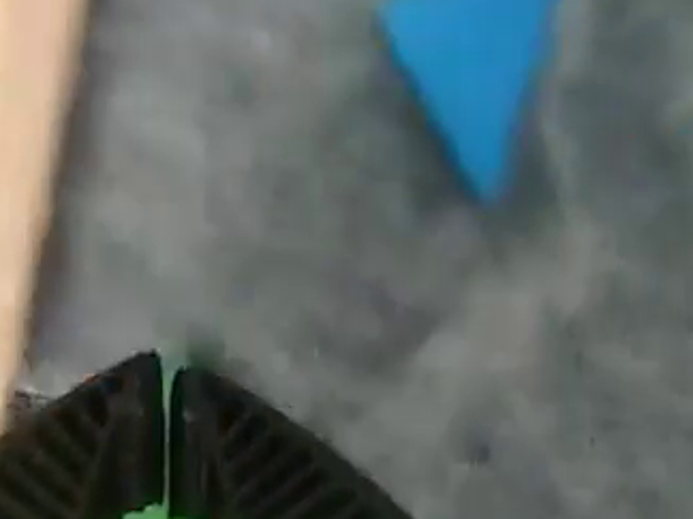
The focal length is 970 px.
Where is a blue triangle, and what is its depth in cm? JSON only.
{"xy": [469, 24], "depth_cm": 14.2}
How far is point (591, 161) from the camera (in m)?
0.154
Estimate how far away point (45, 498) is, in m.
0.102
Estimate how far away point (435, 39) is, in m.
0.143
